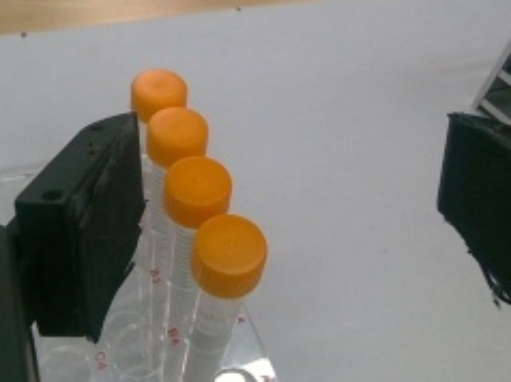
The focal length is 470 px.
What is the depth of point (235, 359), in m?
0.156
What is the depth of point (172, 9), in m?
0.484
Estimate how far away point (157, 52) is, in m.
0.391
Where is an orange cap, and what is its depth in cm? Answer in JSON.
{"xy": [230, 243], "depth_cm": 12.6}
